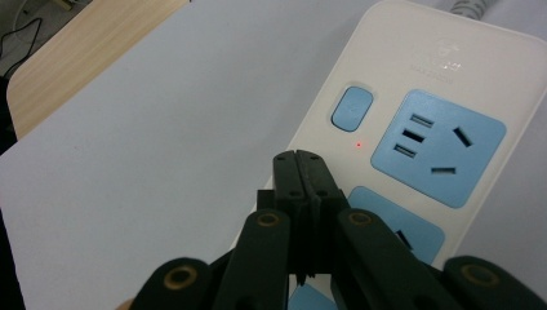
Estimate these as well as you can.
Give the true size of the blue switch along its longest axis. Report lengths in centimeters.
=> about 1.9 cm
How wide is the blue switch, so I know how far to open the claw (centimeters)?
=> about 1.1 cm
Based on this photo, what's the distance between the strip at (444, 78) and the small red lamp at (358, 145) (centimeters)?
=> about 4.0 cm
